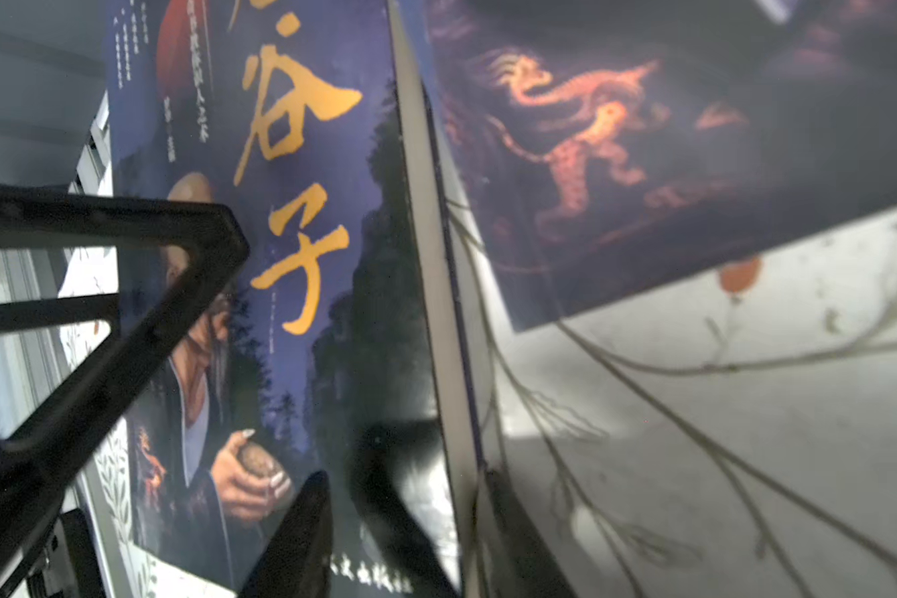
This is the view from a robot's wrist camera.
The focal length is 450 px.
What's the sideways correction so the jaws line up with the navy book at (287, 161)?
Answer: 1.2 in to the left
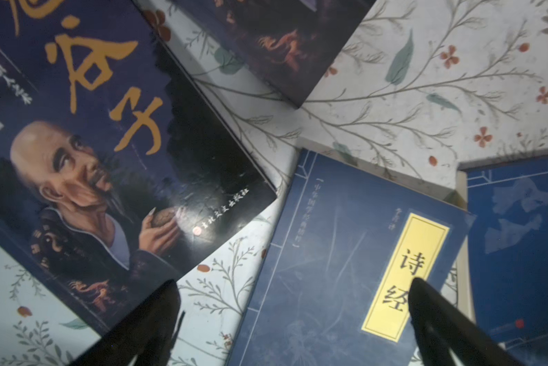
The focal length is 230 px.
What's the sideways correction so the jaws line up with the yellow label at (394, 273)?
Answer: 3.0 in to the right
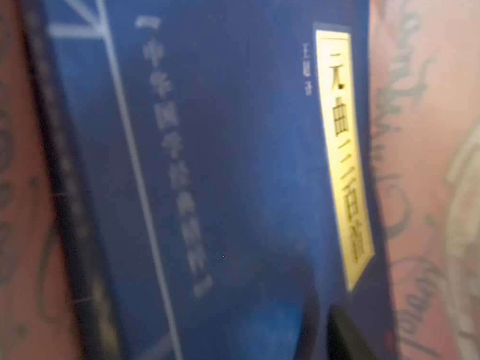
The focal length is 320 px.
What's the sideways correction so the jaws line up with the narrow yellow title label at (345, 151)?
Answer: 1.4 in to the right
